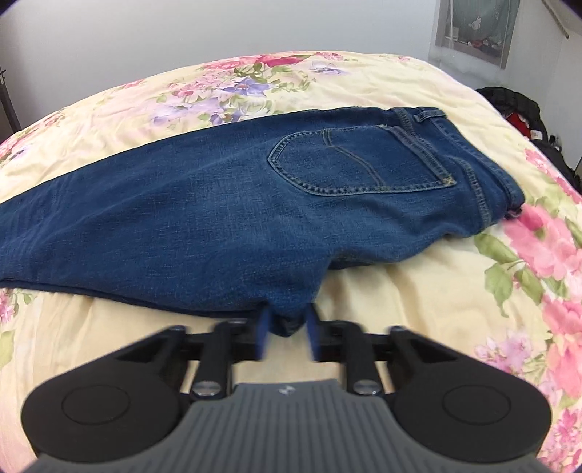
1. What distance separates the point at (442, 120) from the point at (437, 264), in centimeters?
About 22.2 centimeters apart.
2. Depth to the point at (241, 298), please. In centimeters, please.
Looks like 17.1 centimeters.
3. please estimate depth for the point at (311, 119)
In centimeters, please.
Around 32.8 centimeters.
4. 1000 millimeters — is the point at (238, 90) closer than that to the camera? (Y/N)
Y
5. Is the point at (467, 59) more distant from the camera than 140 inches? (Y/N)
N
